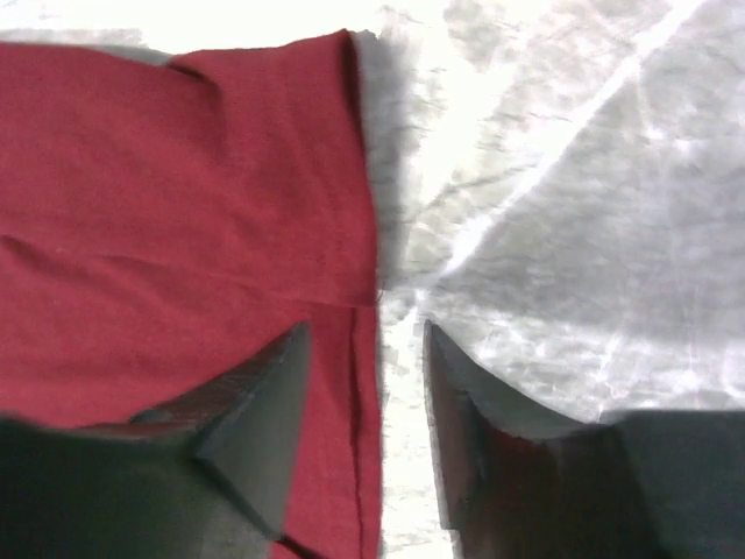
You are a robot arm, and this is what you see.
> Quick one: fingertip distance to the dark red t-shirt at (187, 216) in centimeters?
Approximately 8.0 centimeters.
